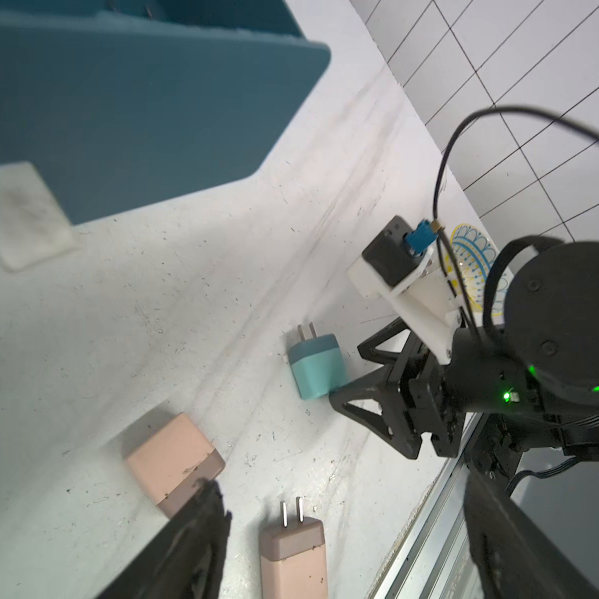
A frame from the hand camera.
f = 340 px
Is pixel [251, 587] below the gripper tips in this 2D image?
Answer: Yes.
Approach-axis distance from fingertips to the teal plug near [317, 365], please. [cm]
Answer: Roughly 16.9cm.
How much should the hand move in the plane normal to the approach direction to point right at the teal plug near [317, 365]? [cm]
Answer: Left 1.5cm; down 8.7cm.
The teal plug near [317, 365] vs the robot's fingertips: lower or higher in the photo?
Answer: Higher.
